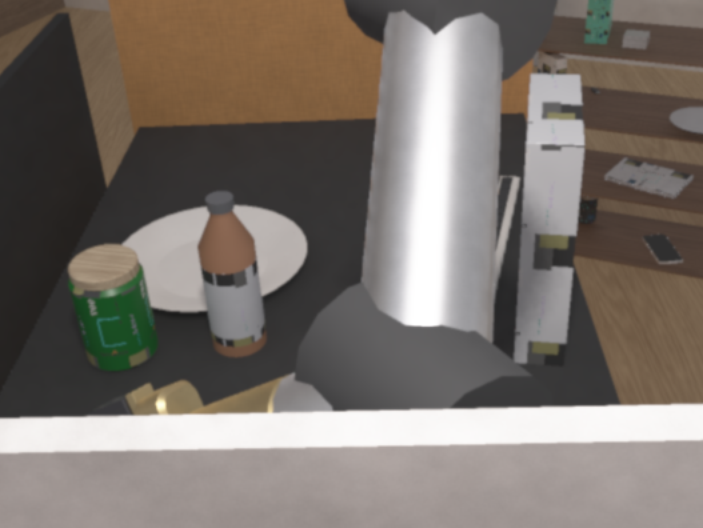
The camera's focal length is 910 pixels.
Depth estimate for the jar at (112, 307), please. (in m)
1.008

How far is the bottle at (231, 280) from where the picture was taken (m)?
1.015

What's the distance from my viewpoint to the box at (548, 218) (m)?
0.929

Given the spot at (20, 399) and the spot at (236, 211), return the one farther from the camera.
spot at (236, 211)

Has the spot at (44, 258) got more than 2.3 m of space between it and the camera?
no

I want to know how far the spot at (106, 248) is from the camera. (in m)
1.045

